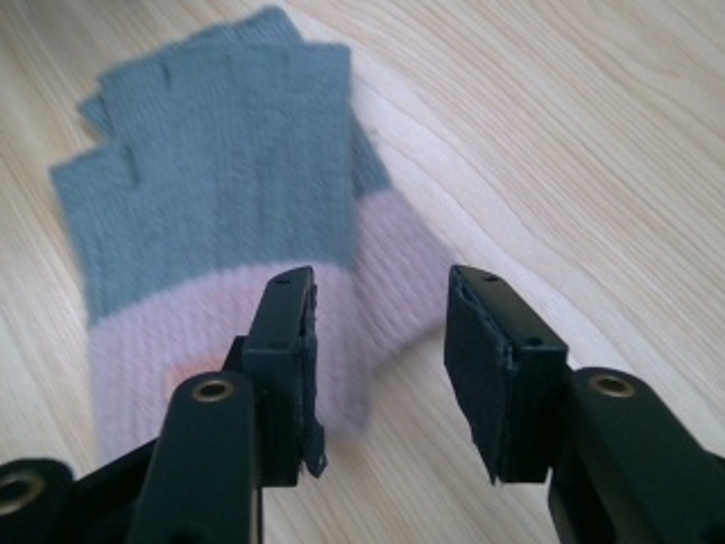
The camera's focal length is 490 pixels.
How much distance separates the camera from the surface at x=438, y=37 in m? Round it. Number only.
0.21
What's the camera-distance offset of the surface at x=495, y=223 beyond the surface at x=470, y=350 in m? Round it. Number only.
0.10
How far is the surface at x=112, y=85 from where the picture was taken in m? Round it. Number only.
0.18
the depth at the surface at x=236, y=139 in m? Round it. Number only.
0.17
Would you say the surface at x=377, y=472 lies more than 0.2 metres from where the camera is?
nope
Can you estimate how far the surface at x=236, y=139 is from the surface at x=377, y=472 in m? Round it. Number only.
0.12
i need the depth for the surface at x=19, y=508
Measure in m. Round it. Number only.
0.05
